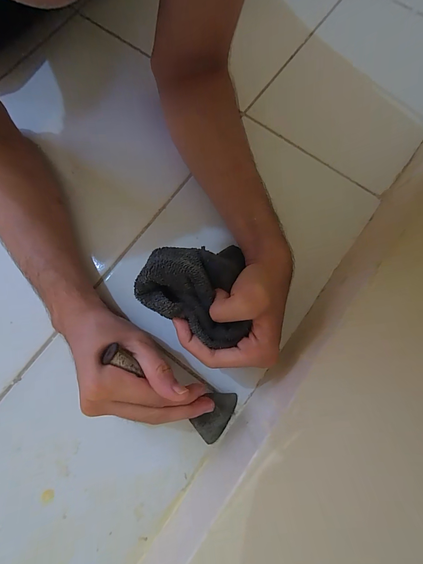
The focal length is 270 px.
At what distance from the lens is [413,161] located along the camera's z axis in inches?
13.17

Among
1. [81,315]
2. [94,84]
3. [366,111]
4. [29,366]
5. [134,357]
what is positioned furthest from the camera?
[366,111]

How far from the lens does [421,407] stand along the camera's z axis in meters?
0.391

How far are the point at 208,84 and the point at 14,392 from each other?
38.8 cm

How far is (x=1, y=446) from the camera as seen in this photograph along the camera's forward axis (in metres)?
0.270

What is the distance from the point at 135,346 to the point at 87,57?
0.418m

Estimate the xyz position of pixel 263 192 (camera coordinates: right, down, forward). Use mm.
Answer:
(53, -92, 281)

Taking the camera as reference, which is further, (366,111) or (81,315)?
(366,111)

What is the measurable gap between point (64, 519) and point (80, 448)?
6.2 centimetres

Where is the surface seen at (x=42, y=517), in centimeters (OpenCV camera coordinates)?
(-15.8, 22.1, 25.7)

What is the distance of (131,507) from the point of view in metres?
0.262

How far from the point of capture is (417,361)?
1.302ft

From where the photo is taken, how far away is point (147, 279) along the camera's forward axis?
0.215 metres

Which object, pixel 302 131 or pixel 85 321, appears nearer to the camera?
pixel 85 321

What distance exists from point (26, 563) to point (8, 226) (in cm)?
31.2

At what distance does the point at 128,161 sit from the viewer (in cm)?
37.0

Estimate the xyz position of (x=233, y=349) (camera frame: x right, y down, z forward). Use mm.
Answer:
(18, 55, 226)

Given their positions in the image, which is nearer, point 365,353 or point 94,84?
point 94,84

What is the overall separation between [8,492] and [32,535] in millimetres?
45

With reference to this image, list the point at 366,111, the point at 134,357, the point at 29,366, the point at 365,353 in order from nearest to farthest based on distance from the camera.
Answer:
the point at 134,357 → the point at 29,366 → the point at 366,111 → the point at 365,353

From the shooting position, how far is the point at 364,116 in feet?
1.437

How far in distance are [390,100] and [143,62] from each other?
36.1 centimetres

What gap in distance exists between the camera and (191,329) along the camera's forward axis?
228 mm
